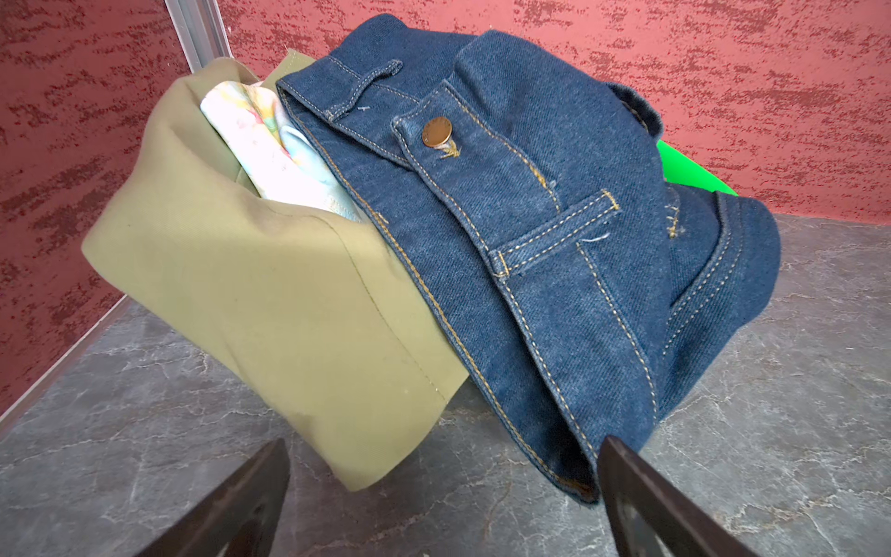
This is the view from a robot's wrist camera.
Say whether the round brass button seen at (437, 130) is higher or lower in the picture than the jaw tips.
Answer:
higher
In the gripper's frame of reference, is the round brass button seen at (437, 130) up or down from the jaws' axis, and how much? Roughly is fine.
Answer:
up: 8 centimetres
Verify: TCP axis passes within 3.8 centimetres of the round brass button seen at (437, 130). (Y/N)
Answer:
N
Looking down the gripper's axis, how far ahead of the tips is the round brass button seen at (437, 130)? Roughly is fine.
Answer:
~12 centimetres
